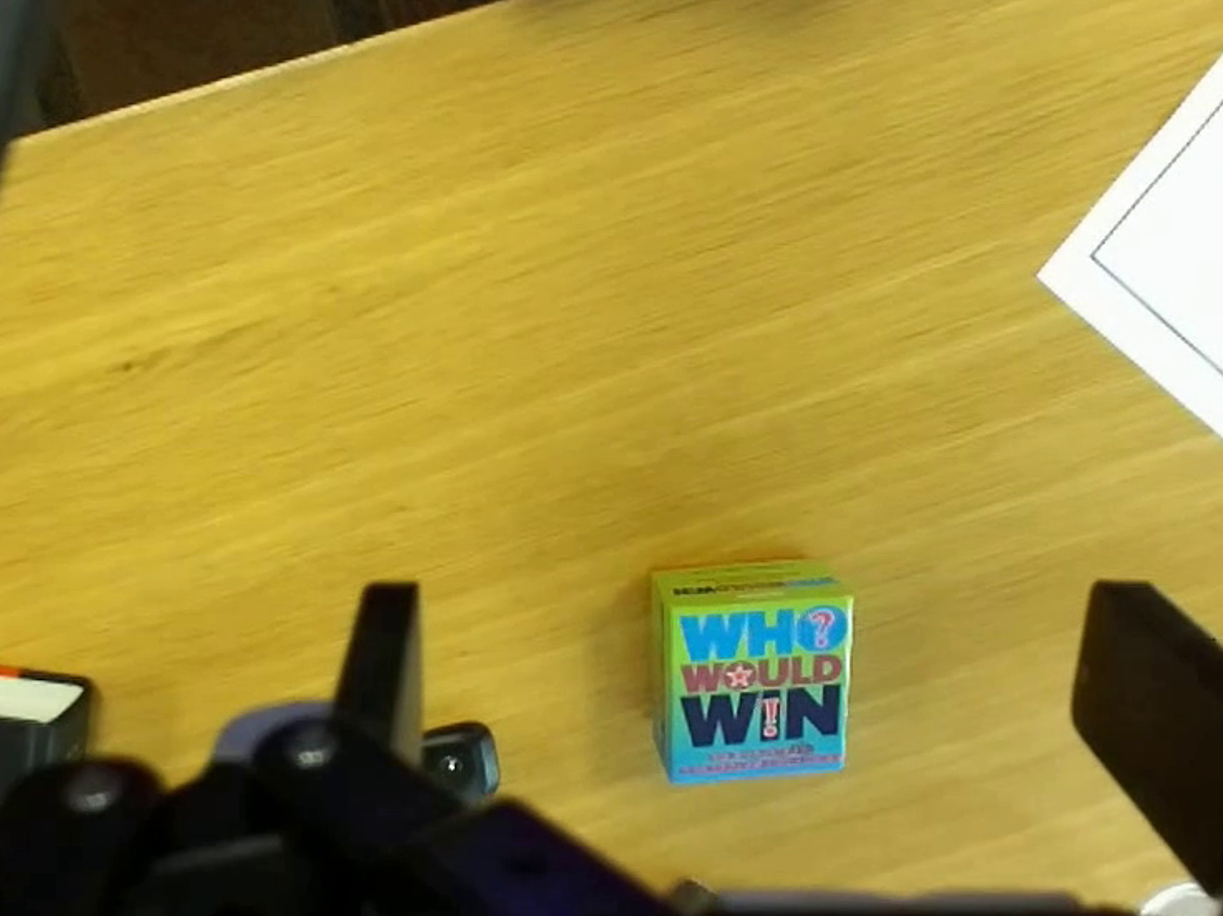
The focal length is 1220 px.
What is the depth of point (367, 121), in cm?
53.0
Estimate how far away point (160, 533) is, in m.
0.580
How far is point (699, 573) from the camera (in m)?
0.604
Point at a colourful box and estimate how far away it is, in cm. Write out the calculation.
Pixel: (754, 618)
Opposite edges: (751, 565), (756, 776)
Size in pixels = sqrt((756 - 751)^2 + (776 - 565)^2) = 211 px
Physical size: about 10.2 cm
Distance = focal length * physical size / size in pixels = 1220 * 10.2 / 211 = 59.0 cm
